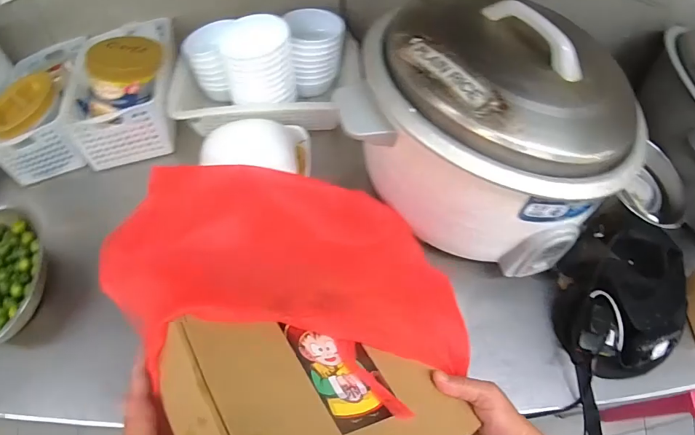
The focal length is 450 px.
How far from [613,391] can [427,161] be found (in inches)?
18.75

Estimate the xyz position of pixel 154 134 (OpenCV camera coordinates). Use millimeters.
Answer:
(-322, -152, 705)

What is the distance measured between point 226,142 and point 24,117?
37.0 cm

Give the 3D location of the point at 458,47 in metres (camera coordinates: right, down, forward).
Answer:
(0.123, -0.199, 0.479)

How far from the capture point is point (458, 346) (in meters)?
0.433

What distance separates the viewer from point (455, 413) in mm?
389

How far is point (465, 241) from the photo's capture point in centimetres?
59.8

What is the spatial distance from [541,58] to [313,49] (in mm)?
370

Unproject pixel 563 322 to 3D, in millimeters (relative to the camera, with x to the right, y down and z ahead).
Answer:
(323, 144, 602)

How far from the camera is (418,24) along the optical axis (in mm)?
530

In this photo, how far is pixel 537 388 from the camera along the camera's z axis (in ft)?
1.856

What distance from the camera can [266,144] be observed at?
0.676 m

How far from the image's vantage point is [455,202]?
532mm

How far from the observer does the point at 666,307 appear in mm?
555

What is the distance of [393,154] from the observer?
1.806 ft
